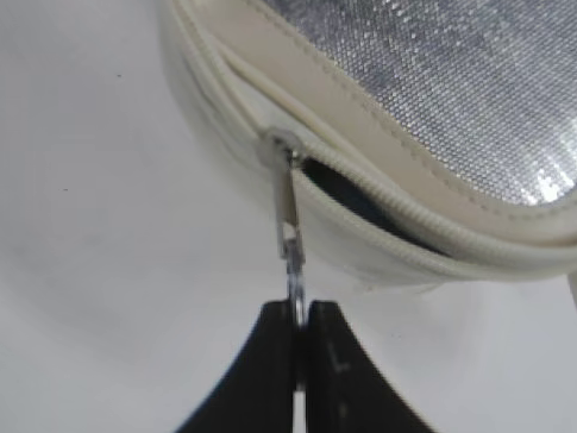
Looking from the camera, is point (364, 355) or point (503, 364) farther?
point (503, 364)

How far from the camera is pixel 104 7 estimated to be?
0.283 metres

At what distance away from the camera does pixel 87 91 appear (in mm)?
274

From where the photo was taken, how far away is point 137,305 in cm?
25.8

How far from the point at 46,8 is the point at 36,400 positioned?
0.589 ft

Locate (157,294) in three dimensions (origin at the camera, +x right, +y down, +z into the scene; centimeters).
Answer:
(-5.8, 3.4, 25.9)

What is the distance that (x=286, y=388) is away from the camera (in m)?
0.088

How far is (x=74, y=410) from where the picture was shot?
9.77 inches

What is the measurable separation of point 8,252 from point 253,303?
10.9 centimetres

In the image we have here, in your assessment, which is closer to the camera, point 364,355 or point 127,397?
point 364,355

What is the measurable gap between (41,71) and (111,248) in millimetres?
91

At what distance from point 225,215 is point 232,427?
0.638 ft

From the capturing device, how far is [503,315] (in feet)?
0.881

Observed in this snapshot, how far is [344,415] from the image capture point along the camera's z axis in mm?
80

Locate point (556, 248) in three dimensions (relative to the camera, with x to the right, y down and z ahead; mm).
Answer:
(57, 7, 126)

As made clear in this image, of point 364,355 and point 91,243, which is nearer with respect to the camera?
point 364,355

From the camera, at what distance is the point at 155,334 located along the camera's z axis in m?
0.256

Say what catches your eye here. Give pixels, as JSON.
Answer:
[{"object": "silver slider", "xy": [283, 149]}]
